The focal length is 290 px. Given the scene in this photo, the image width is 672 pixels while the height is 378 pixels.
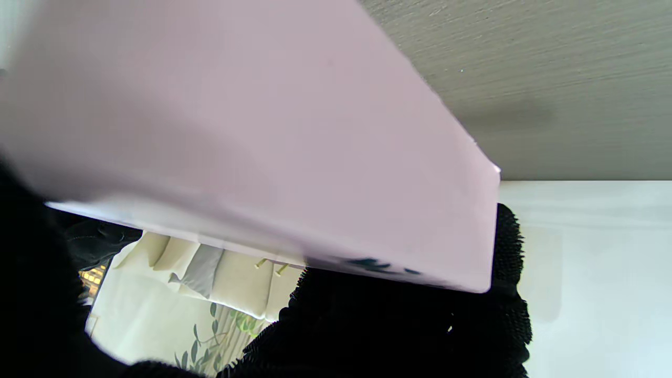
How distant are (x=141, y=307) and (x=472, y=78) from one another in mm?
847

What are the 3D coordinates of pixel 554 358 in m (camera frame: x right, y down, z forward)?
(0.257, 0.180, 0.323)

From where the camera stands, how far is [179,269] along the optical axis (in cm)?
69.5

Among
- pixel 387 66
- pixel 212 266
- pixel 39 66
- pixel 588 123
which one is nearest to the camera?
pixel 39 66

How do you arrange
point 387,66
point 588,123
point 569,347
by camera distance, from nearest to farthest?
point 387,66, point 588,123, point 569,347

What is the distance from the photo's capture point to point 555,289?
34.4 centimetres

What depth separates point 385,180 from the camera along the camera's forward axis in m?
0.07

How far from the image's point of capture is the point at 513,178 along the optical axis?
1.328 feet

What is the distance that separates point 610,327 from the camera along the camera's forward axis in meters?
0.31

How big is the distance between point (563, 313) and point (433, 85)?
30.9 centimetres

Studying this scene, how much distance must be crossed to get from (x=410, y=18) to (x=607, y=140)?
229mm

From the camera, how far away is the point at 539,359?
330mm

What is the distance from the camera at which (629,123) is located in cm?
23.1

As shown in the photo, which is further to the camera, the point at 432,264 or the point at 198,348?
the point at 198,348

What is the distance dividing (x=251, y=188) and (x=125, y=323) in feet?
2.91

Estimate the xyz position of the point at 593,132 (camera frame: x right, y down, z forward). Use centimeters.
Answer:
(23.9, -6.1, 25.6)

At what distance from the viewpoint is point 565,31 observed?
168mm

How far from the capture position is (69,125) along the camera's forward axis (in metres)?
0.04

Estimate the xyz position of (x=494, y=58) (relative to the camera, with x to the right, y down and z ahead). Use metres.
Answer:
(0.118, -0.101, 0.202)

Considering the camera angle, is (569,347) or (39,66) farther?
(569,347)

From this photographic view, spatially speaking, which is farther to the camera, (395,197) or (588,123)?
(588,123)

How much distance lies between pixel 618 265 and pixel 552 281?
6.6 centimetres

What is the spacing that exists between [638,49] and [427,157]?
198mm
